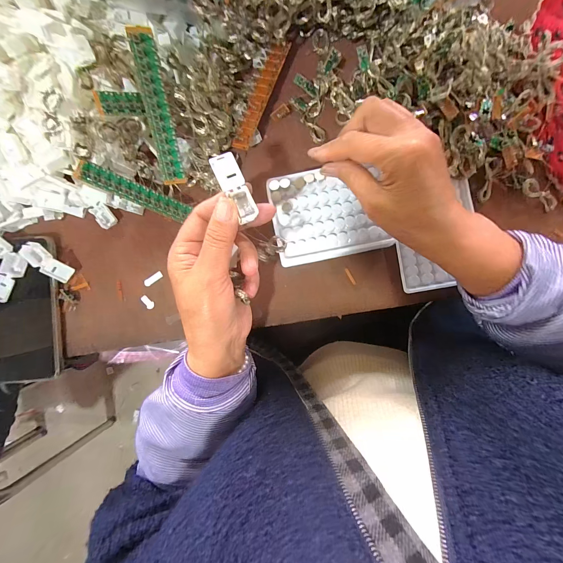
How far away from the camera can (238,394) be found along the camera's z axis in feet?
0.830

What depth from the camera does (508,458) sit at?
0.600 feet

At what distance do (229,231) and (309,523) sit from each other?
0.690 ft

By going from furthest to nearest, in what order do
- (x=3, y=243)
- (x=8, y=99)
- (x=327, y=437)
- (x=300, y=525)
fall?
(x=3, y=243) → (x=8, y=99) → (x=327, y=437) → (x=300, y=525)

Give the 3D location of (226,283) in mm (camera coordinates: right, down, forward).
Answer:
(-44, 1, 215)

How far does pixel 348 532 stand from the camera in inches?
6.71

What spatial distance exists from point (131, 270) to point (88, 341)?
0.325ft

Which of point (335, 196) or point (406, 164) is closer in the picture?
point (406, 164)

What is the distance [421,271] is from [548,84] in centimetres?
22.9

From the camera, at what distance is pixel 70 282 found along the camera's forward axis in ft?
1.046

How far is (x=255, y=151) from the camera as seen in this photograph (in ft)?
1.057

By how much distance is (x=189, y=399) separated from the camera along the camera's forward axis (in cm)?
23.4

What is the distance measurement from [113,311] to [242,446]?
0.223m

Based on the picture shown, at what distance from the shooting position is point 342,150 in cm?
22.3

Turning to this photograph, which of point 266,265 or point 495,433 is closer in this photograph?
point 495,433

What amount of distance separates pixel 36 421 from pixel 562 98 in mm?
1702

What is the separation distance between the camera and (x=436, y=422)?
0.228m

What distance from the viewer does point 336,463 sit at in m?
0.220

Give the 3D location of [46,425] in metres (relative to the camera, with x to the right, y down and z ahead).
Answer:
(-0.962, 0.591, 1.095)

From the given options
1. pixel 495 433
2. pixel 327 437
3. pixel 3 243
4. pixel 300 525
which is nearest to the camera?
pixel 300 525

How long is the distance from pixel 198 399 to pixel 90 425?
123.4 centimetres

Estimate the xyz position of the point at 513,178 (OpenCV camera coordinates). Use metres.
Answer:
(0.264, -0.117, 0.305)
